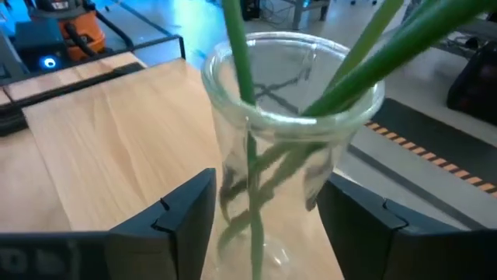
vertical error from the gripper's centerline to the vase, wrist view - Down: 0.078 m.
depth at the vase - 0.169 m.
